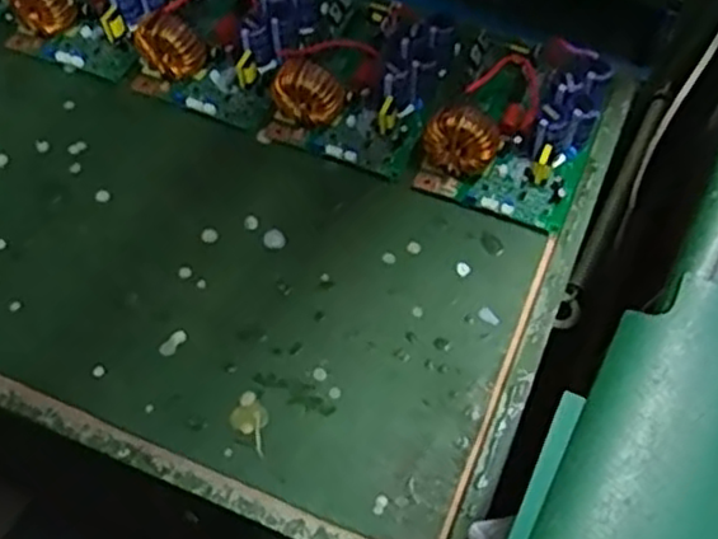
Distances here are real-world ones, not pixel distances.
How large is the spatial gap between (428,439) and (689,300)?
0.894 ft

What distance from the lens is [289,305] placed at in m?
0.696

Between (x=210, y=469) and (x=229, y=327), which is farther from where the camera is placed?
(x=229, y=327)

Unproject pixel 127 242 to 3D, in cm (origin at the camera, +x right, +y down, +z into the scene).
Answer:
(-20.5, -2.4, 72.6)

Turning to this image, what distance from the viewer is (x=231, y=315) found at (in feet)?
2.265

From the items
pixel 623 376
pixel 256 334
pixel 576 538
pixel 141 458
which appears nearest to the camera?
pixel 576 538

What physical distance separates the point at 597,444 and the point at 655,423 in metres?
0.029

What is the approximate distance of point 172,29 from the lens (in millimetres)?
762

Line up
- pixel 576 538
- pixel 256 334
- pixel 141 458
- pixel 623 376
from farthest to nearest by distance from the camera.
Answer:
pixel 256 334 → pixel 141 458 → pixel 623 376 → pixel 576 538

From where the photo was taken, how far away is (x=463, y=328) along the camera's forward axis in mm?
683

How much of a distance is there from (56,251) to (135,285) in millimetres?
83

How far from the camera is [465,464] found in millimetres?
625

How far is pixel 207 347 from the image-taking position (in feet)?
2.214

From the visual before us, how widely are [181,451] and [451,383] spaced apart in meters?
0.218

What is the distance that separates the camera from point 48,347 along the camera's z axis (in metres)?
0.671

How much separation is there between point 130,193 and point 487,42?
1.247 ft

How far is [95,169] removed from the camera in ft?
2.519

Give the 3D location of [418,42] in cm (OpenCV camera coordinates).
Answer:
(5.6, -21.3, 77.7)

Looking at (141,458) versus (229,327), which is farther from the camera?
(229,327)

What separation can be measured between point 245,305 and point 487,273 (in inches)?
8.20

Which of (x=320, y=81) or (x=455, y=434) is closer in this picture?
(x=455, y=434)

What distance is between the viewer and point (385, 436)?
63.7 cm

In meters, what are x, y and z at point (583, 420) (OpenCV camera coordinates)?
(0.106, 0.071, 0.389)
